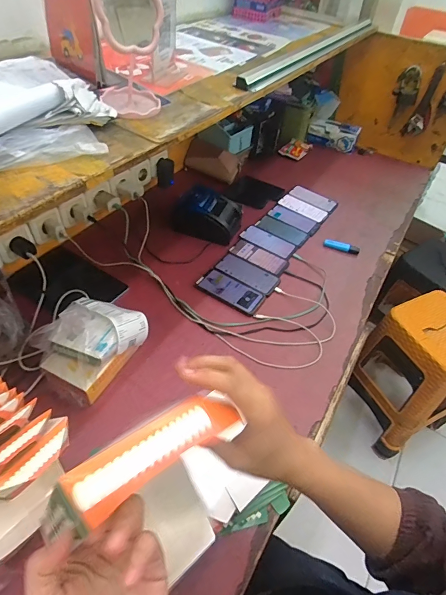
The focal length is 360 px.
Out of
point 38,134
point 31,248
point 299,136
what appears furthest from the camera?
point 299,136

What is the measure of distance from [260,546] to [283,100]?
1.458 meters

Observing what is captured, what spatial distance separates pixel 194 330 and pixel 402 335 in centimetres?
77.1

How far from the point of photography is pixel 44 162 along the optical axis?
47.5 cm

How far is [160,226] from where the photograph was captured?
1.011 meters

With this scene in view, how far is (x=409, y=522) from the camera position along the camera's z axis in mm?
344

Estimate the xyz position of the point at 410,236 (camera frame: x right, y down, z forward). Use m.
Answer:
(1.169, -0.384, 2.177)

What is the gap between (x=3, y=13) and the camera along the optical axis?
0.671 meters

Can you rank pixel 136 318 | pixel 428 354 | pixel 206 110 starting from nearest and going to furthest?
1. pixel 206 110
2. pixel 136 318
3. pixel 428 354

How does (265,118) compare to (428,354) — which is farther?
(265,118)

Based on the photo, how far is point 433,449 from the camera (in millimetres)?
1628

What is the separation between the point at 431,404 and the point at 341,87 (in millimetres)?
1338

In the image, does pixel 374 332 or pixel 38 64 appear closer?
pixel 38 64

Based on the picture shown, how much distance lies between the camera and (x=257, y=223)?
1.106 m

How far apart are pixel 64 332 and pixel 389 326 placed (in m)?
1.042

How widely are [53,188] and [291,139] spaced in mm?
1229

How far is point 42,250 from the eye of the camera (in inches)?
34.59

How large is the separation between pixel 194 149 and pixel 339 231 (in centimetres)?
60.7

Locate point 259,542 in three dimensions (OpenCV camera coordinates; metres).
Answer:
(0.057, 0.382, 0.580)

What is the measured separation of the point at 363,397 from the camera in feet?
4.914

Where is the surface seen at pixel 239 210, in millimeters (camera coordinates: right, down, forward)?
(53, -267, 1086)

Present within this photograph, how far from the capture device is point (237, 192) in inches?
48.02

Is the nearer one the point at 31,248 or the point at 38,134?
the point at 38,134
